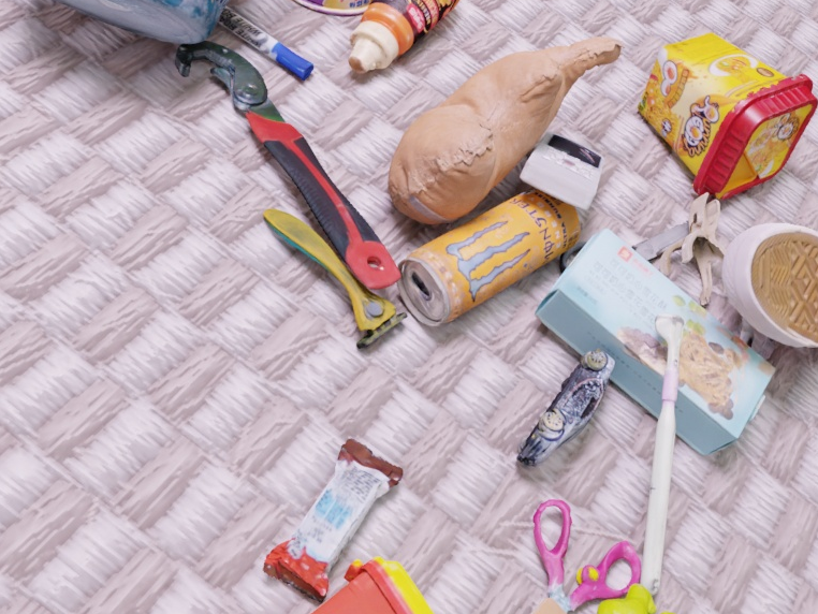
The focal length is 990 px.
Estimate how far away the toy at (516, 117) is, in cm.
77.3
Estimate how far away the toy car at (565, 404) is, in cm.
69.5
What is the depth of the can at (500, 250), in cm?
74.5
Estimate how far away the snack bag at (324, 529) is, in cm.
61.1
